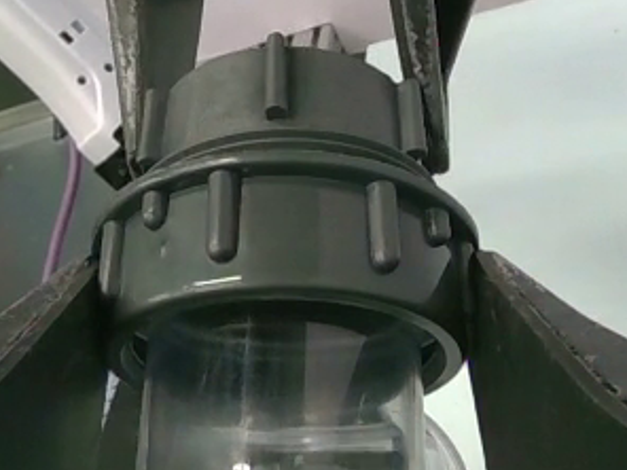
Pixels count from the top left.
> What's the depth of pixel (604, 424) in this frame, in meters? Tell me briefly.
The camera is separated from pixel (604, 424) by 0.084 meters.
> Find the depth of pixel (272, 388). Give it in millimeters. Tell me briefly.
The camera sees pixel (272, 388) at a depth of 131 millimeters.
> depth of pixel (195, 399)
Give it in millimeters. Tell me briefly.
From where the picture was taken, pixel (195, 399) is about 132 millimeters away.
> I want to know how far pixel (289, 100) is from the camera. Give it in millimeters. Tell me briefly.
The range from the camera to pixel (289, 100) is 144 millimeters.
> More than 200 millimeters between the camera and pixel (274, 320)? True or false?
False
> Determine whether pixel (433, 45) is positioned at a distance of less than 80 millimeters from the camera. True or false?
False
